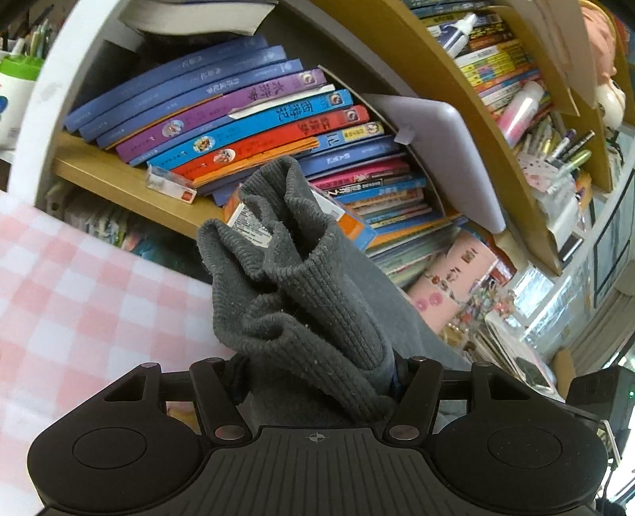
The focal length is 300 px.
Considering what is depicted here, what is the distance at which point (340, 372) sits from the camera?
0.303ft

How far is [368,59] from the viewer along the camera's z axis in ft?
0.989

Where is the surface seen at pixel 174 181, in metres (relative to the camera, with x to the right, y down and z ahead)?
(-0.140, -0.090, 0.255)

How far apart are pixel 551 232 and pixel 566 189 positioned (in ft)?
0.305

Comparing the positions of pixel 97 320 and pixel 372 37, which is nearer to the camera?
pixel 97 320

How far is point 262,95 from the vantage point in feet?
0.858

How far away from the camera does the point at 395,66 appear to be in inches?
11.73

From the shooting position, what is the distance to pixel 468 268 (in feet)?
1.283

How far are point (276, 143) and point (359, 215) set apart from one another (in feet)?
0.470

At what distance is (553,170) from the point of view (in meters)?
0.346

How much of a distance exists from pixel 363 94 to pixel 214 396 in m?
0.384

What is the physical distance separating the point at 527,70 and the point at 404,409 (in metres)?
0.551

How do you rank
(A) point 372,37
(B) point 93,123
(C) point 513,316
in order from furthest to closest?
(C) point 513,316, (A) point 372,37, (B) point 93,123

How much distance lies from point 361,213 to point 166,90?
0.278 m

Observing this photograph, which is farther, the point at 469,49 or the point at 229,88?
the point at 469,49

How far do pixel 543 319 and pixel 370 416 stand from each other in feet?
6.558

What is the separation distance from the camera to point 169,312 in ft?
0.658

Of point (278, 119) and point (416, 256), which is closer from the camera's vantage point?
point (278, 119)

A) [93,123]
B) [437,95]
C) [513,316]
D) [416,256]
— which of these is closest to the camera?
[93,123]

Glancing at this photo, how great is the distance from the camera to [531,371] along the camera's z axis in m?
0.459

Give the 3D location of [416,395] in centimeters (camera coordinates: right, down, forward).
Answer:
(2.7, 3.4, 7.3)

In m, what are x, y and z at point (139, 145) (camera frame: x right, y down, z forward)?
(-0.184, -0.131, 0.242)

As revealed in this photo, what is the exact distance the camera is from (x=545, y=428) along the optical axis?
0.049m
